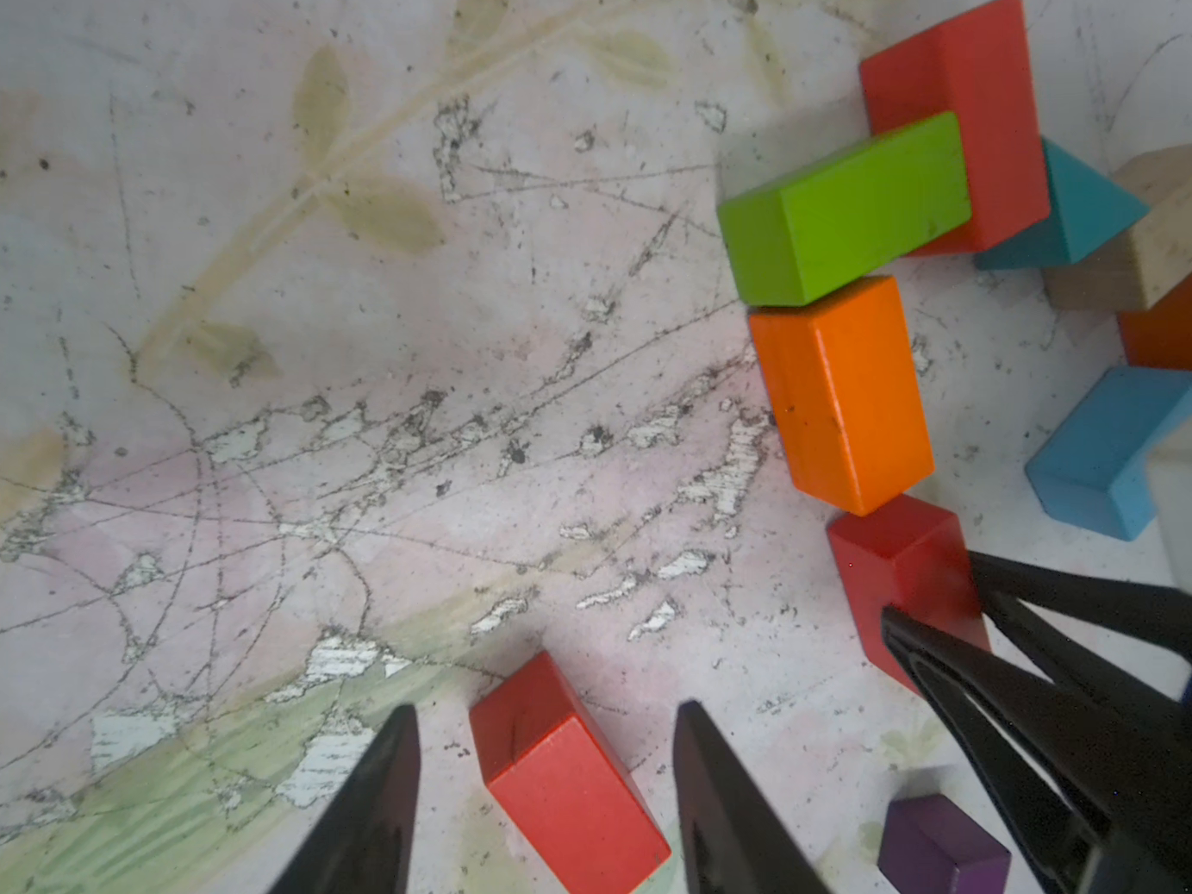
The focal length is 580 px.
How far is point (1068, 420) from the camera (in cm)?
23.1
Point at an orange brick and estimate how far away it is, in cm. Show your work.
Pixel: (838, 367)
Endpoints: (822, 299), (877, 507)
Span in pixels = √((877 − 822)² + (507 − 299)²) = 215 px
Real span ≈ 6.1 cm
Distance from the camera = focal length × real span ÷ span in pixels = 580 × 6.1 ÷ 215 = 16.5 cm
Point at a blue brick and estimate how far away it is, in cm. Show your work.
Pixel: (1085, 472)
Endpoints: (1075, 525), (1147, 368)
Span in pixels = √((1147 − 1075)² + (525 − 368)²) = 173 px
Real span ≈ 6.2 cm
Distance from the camera = focal length × real span ÷ span in pixels = 580 × 6.2 ÷ 173 = 20.8 cm
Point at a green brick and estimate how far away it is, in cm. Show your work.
Pixel: (849, 213)
Endpoints: (827, 158), (874, 268)
Span in pixels = √((874 − 827)² + (268 − 158)²) = 120 px
Real span ≈ 3.1 cm
Distance from the camera = focal length × real span ÷ span in pixels = 580 × 3.1 ÷ 120 = 15.0 cm
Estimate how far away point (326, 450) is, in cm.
15.3
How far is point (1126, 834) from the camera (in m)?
0.117
